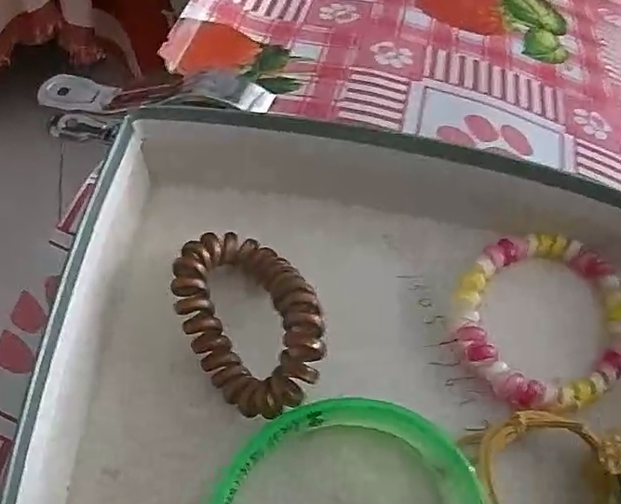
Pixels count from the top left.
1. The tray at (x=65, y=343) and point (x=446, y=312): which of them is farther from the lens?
Between the tray at (x=65, y=343) and point (x=446, y=312), the one lying at greater depth is point (x=446, y=312).
